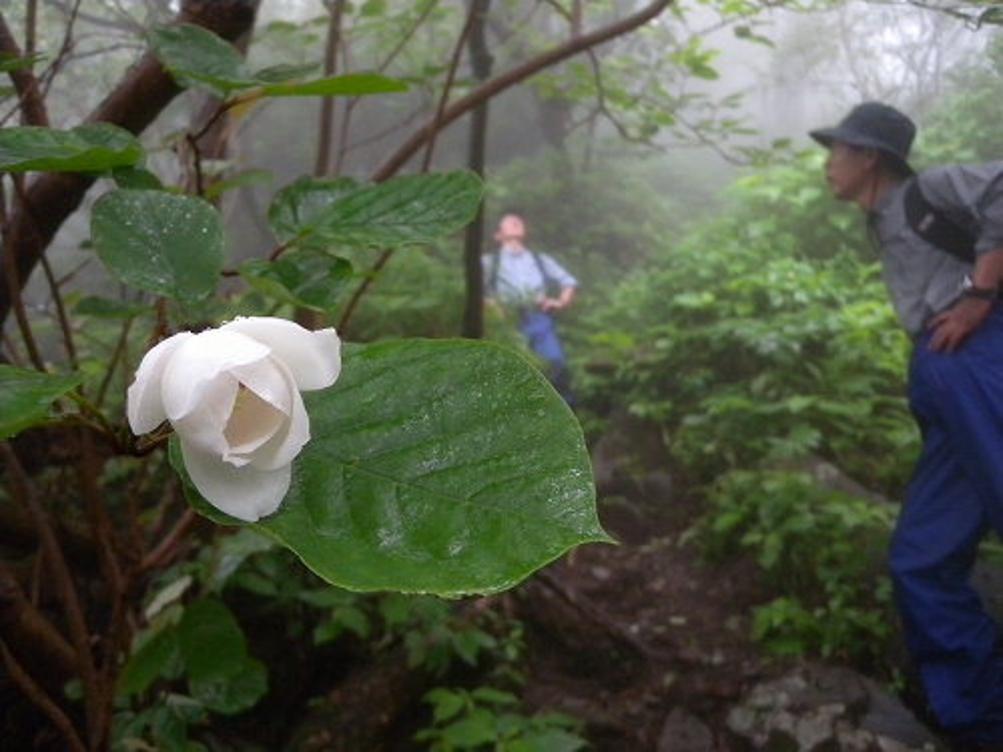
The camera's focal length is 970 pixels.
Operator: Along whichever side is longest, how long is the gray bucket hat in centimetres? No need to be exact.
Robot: 32
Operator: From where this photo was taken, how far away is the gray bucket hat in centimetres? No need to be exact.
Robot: 308
